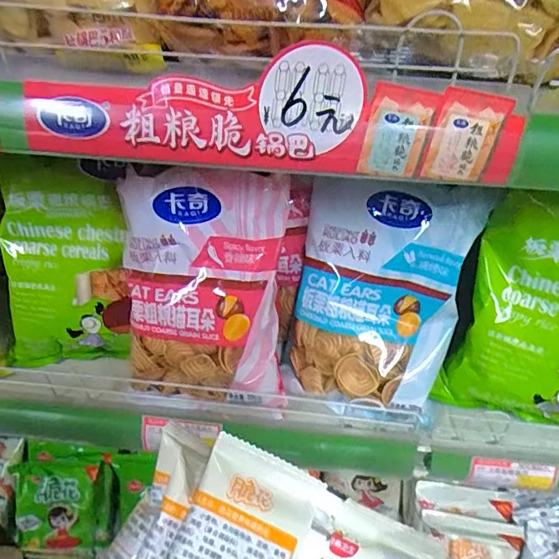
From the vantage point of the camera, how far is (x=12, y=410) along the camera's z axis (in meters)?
0.458

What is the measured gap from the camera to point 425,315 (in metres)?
0.418

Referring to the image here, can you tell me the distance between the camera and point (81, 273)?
443 mm

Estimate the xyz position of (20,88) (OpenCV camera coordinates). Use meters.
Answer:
(-0.157, -0.115, 0.300)

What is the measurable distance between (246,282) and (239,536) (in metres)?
0.203

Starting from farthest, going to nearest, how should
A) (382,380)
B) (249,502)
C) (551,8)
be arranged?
1. (382,380)
2. (551,8)
3. (249,502)

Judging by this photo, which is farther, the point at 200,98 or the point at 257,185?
the point at 257,185

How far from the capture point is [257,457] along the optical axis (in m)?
0.230

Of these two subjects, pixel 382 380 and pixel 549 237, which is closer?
pixel 549 237

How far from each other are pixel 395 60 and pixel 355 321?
8.18 inches

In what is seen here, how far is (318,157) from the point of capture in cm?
28.9

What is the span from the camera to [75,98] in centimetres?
30.0

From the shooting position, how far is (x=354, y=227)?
0.407 meters

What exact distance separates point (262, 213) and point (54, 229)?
20.2 cm

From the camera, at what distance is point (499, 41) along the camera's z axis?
27.2 centimetres

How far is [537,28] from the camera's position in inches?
10.65

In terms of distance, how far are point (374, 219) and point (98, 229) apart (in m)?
0.241

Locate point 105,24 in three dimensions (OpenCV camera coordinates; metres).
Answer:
(-0.102, -0.150, 0.291)

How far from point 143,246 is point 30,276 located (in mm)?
140

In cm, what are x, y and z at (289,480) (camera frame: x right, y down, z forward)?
(0.4, 9.3, 22.8)

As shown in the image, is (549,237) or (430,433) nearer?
(549,237)

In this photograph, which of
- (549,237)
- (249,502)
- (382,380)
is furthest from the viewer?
(382,380)

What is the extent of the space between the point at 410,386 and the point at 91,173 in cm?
33.1
